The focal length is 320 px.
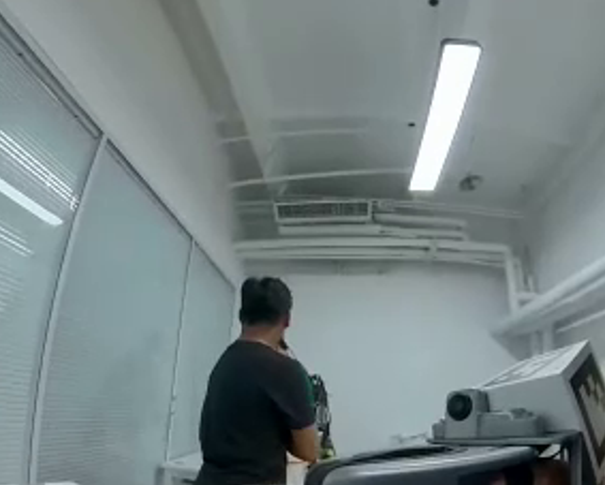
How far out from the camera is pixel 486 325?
10.588ft

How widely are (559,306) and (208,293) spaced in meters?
2.96

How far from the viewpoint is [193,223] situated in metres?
2.45

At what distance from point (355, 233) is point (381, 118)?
108.3cm

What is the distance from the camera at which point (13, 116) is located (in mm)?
945

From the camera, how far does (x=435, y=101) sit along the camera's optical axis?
1862 millimetres

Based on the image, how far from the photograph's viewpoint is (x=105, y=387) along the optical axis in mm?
1253

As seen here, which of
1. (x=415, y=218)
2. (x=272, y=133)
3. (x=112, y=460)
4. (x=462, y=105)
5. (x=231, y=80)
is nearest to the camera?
(x=112, y=460)

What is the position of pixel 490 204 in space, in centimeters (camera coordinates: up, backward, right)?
(50.5, -354.3, 210.8)

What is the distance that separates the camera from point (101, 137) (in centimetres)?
143.3

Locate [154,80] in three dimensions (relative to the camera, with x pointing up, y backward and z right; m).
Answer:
(1.115, -1.999, -0.924)

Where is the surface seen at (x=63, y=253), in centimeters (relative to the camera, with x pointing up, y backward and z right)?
(0.3, -113.7, -97.5)

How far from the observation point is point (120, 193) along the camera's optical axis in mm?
1592

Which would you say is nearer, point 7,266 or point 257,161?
point 7,266

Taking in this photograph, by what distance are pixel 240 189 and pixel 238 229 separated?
451mm

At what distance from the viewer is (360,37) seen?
2.22 metres

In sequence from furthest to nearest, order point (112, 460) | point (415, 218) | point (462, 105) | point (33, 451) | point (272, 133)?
point (415, 218)
point (272, 133)
point (462, 105)
point (112, 460)
point (33, 451)

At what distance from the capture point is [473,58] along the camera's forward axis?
1591 mm

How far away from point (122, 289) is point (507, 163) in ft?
11.27

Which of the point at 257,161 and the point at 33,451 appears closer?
the point at 33,451

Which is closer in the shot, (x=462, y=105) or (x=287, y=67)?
(x=462, y=105)

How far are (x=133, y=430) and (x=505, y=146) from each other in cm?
366.6

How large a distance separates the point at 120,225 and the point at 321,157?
7.158 ft
